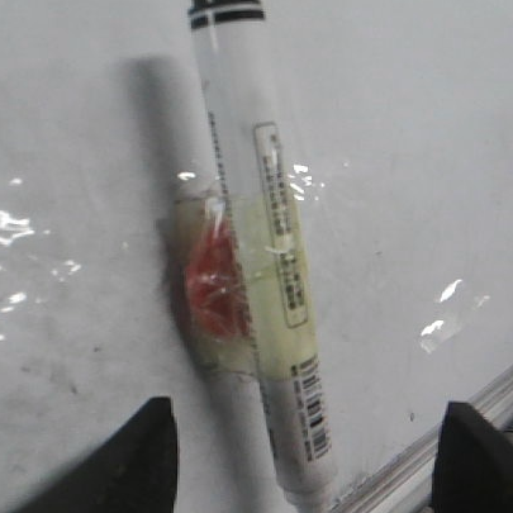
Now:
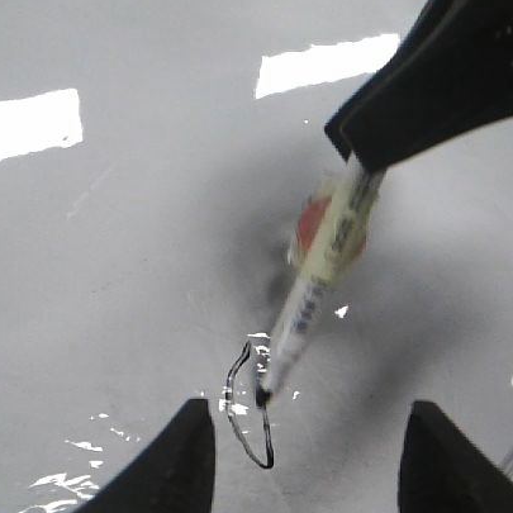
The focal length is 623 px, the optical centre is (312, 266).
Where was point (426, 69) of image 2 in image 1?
moved
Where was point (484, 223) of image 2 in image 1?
out of view
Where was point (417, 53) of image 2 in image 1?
moved
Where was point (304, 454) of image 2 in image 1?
hidden
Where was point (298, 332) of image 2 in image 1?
moved
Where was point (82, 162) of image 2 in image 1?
out of view
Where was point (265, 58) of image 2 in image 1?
out of view
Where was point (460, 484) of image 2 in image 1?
on the gripper
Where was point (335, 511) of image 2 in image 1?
hidden
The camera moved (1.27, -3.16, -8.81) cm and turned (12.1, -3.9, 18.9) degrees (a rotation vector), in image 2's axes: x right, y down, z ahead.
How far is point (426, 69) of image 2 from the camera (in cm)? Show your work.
Same point in image 1: it moved, so can't triangulate
Depth ≈ 20.7 cm
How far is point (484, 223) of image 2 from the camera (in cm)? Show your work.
Same point in image 1: out of view, so can't triangulate
Depth ≈ 41.0 cm
